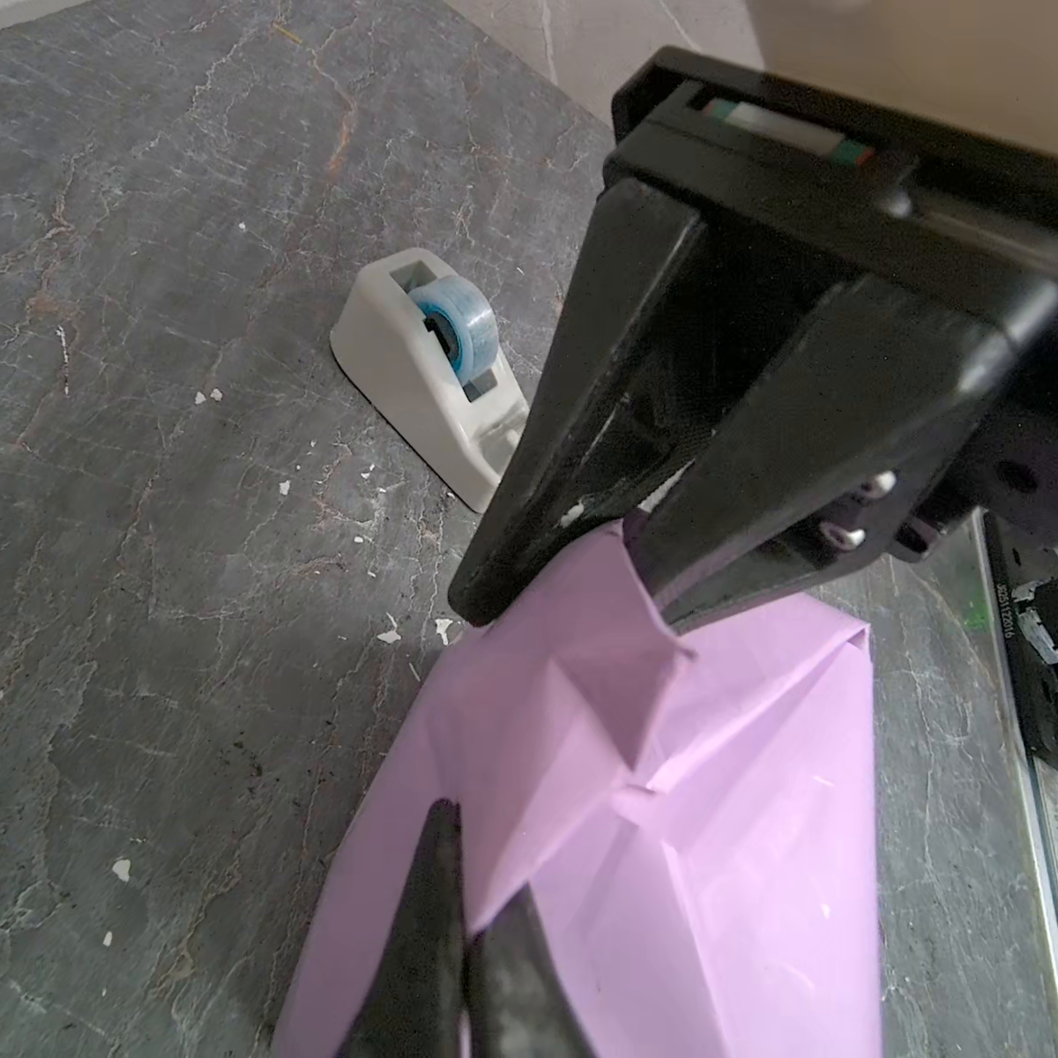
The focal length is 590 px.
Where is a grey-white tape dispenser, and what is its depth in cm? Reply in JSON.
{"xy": [428, 367], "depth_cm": 26.8}
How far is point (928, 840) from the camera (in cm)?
31.0
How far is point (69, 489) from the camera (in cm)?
22.4
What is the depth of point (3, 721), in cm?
18.5
